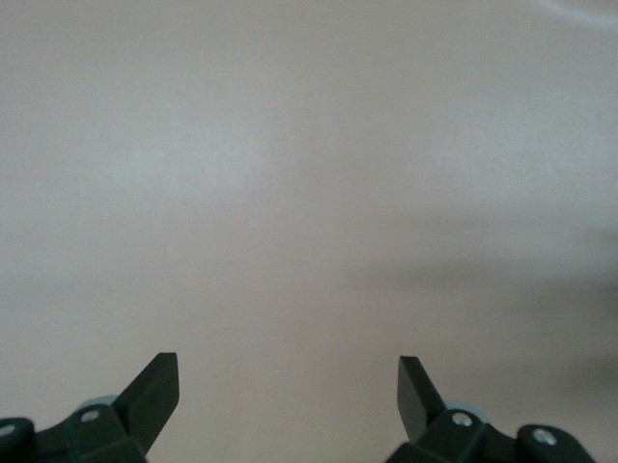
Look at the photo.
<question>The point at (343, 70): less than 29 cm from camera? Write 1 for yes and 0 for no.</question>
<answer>0</answer>
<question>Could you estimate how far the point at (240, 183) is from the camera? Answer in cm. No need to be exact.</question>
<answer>About 60 cm.</answer>
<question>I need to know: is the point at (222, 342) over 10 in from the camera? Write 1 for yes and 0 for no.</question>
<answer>1</answer>
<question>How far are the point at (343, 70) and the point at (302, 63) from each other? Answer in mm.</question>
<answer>About 64 mm.</answer>
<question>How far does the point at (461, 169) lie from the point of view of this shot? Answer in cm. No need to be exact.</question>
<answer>About 59 cm.</answer>
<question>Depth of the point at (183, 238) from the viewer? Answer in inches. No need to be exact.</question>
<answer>About 24 in.</answer>
